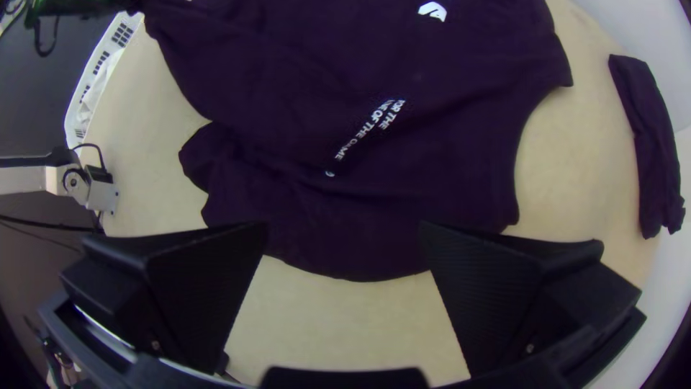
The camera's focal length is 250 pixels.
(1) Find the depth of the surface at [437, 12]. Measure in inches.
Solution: 9.4 in.
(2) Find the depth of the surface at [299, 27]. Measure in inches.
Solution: 10.2 in.
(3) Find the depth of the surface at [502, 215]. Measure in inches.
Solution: 7.3 in.
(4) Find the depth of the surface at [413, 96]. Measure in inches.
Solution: 8.6 in.
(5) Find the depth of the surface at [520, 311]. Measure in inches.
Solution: 1.7 in.
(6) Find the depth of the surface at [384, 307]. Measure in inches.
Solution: 8.1 in.
